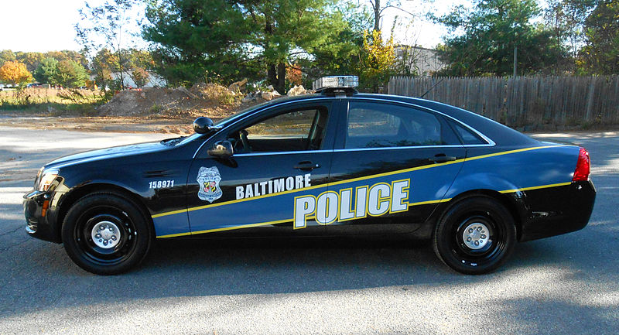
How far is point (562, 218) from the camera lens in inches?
158

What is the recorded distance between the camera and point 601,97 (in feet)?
58.4

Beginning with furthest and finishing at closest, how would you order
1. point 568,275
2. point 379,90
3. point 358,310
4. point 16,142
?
point 379,90, point 16,142, point 568,275, point 358,310

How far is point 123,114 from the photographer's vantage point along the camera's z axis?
25.4 m

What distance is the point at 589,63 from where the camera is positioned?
83.7 feet

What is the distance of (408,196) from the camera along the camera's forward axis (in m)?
3.90

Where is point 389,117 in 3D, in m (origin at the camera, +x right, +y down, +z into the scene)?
(0.75, -0.47, 4.12)

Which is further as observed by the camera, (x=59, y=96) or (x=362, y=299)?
(x=59, y=96)

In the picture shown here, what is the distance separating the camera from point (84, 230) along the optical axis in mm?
3877

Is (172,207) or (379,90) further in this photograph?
(379,90)

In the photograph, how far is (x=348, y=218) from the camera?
389 centimetres

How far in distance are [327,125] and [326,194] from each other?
0.66 m

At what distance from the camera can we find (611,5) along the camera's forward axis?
21812 millimetres

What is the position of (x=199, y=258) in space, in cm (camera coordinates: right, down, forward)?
(-111, 91, 442)

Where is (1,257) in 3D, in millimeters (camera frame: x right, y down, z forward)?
(-3066, 895, 4371)

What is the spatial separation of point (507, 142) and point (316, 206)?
1867 millimetres

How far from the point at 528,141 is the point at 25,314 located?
4.45 metres

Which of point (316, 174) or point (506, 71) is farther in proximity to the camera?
point (506, 71)

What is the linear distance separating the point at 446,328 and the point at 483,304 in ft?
1.81

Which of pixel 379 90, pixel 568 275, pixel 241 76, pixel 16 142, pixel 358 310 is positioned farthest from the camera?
pixel 241 76

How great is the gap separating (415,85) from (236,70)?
1265 centimetres

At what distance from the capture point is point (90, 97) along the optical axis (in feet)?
96.6

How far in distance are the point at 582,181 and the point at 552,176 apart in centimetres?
30
